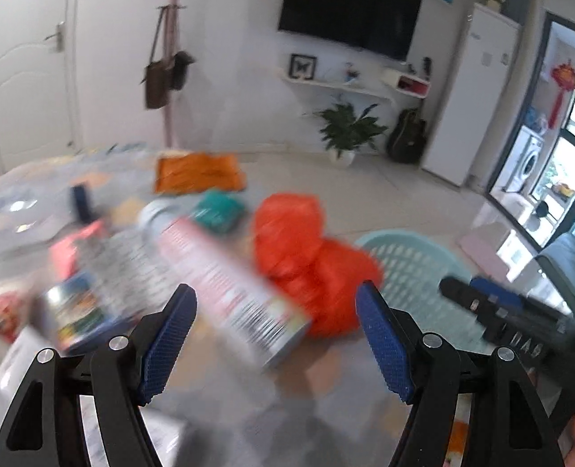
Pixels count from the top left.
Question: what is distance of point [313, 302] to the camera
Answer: about 19.4 cm

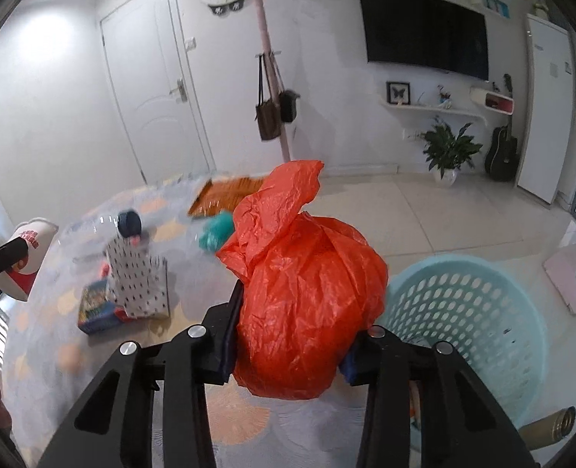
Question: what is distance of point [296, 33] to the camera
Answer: about 114.1 cm

